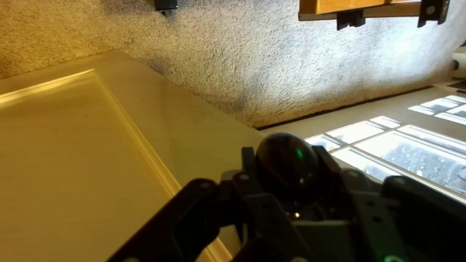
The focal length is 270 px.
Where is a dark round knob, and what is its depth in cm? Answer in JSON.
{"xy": [290, 175], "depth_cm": 13.5}
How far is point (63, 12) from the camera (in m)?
0.814
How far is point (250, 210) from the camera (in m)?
0.094
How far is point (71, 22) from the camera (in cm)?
83.3
